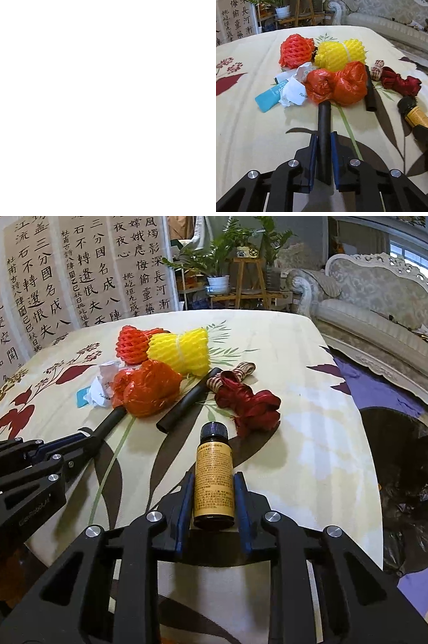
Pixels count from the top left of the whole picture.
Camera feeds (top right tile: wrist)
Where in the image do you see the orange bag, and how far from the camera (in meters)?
(339,87), 0.143 meters

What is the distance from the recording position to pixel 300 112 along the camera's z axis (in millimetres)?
155

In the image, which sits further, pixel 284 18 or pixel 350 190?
pixel 284 18

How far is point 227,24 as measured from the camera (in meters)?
0.692

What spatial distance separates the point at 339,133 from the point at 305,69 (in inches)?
3.27

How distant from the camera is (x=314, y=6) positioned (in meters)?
1.174

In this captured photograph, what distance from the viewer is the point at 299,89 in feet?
0.472

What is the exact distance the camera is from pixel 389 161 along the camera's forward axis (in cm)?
11.3

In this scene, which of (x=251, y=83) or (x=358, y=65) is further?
(x=251, y=83)

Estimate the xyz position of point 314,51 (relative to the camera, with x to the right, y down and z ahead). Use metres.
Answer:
(-0.013, -0.094, 0.213)

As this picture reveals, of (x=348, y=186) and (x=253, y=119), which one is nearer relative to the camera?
(x=348, y=186)

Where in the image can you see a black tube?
(324, 130)

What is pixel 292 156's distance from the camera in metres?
0.119

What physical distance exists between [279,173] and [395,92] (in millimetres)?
187

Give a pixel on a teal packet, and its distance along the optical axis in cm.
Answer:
(270, 98), 15.9 cm

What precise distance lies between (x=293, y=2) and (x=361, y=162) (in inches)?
60.43

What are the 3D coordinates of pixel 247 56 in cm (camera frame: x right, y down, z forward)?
(-17.5, -11.6, 26.2)

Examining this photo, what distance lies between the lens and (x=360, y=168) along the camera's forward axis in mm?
71

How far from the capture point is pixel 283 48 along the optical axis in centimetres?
18.1

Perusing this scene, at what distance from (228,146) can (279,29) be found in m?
1.732
